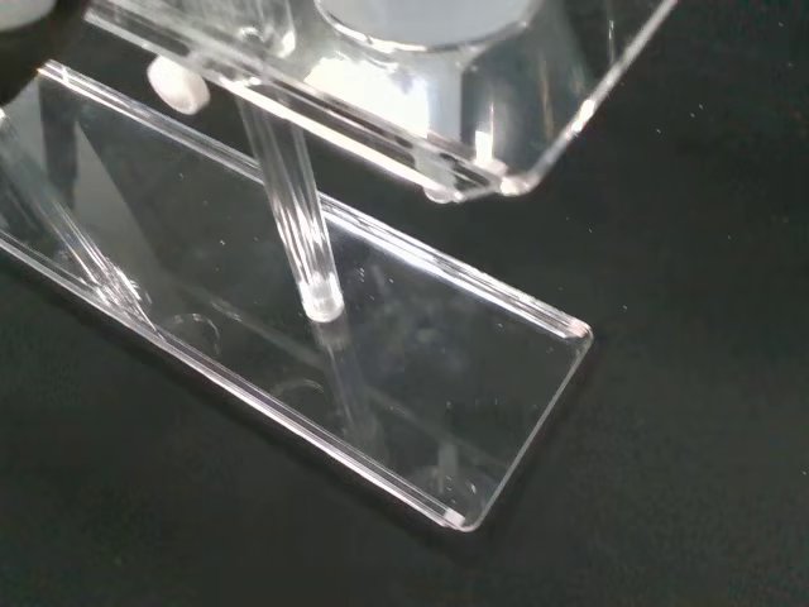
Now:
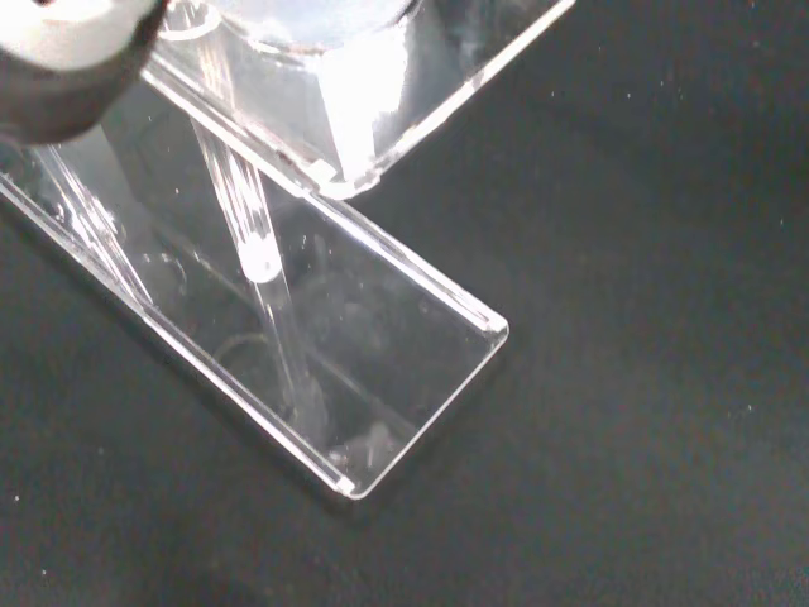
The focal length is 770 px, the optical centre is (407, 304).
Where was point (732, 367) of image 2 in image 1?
out of view
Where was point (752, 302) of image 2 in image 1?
out of view
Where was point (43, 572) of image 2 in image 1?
out of view
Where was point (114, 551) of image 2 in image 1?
out of view
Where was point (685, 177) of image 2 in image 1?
[739, 204]
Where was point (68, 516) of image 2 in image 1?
out of view
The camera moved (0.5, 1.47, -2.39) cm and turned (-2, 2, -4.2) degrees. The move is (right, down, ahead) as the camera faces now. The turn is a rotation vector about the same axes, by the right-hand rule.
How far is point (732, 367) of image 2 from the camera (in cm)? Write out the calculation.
In image 1: out of view, so can't triangulate
Depth by eye ≈ 31.5 cm
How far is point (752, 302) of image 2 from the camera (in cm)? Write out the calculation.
In image 1: out of view, so can't triangulate
Depth by eye ≈ 33.0 cm
